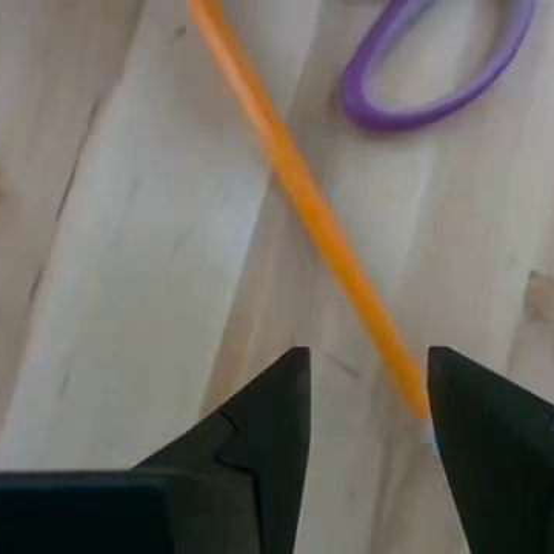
The z-distance from the camera to the orange pencil at (x=307, y=193) is 0.14 meters.
Relative to my fingers, the orange pencil at (x=307, y=193) is on my left.
Seen from the wrist camera, the orange pencil at (x=307, y=193) sits off the gripper axis vertically, at 0.03 meters up.
